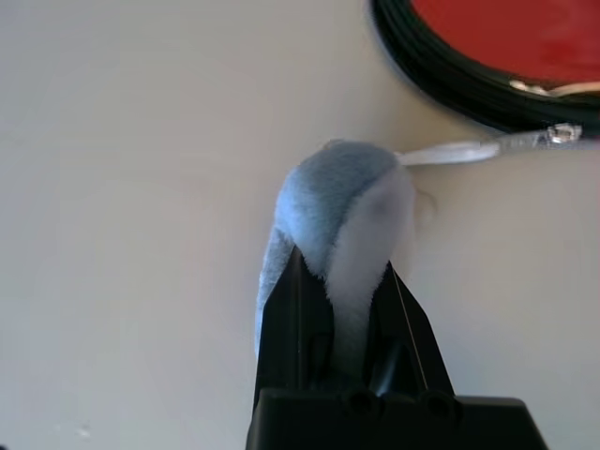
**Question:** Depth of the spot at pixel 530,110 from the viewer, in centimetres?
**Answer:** Somewhere near 15.1 cm.

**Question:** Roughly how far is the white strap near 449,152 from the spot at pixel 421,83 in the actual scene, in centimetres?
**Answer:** It's about 3.4 cm.

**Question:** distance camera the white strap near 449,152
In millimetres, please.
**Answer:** 163 mm or so.

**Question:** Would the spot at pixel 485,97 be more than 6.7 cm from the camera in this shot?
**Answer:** yes

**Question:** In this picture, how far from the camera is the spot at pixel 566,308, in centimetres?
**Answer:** Close to 14.9 cm.

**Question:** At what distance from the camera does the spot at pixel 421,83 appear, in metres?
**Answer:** Roughly 0.166 m from the viewpoint.

